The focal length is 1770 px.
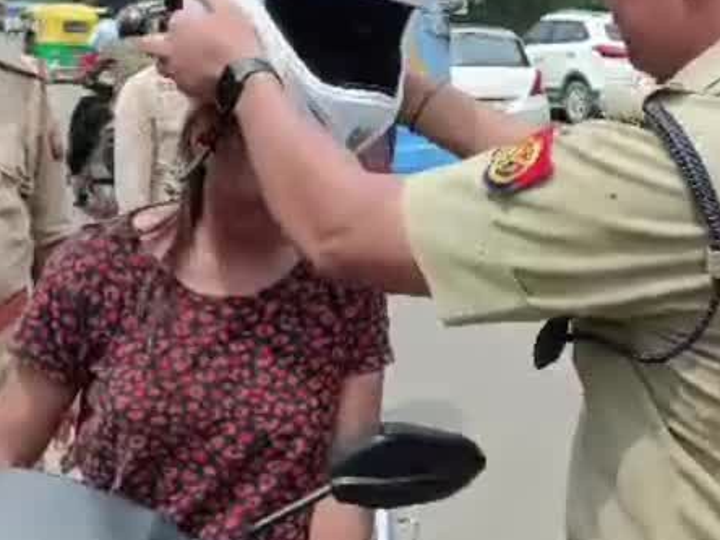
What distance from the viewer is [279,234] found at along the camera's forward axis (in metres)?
2.21

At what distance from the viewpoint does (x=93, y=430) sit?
221 centimetres

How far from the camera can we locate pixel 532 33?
2440 cm

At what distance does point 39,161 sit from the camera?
12.1 feet

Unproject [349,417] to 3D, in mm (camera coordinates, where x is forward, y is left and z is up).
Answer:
(2215, 12, -183)

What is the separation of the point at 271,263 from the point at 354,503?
0.46 meters

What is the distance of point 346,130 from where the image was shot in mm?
2035

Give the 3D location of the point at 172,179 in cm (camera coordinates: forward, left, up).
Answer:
(262, 27, 13)

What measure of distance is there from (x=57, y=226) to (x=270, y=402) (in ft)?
5.45

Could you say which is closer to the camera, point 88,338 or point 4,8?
point 88,338

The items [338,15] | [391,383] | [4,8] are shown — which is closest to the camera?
[338,15]

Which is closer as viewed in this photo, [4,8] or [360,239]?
[360,239]

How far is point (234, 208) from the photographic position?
2.23 m

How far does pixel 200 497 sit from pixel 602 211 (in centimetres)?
74

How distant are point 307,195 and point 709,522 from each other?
1.59ft

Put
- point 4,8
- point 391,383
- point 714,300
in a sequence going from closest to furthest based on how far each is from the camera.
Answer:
point 714,300
point 391,383
point 4,8

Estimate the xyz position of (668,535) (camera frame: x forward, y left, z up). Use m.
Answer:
(1.65, -0.29, -0.25)

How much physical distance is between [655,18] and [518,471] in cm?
456

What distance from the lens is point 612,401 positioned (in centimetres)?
171

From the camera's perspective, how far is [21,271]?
361 cm

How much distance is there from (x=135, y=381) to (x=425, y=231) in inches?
24.3

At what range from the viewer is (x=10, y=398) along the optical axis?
2.32m

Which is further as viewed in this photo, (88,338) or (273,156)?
(88,338)
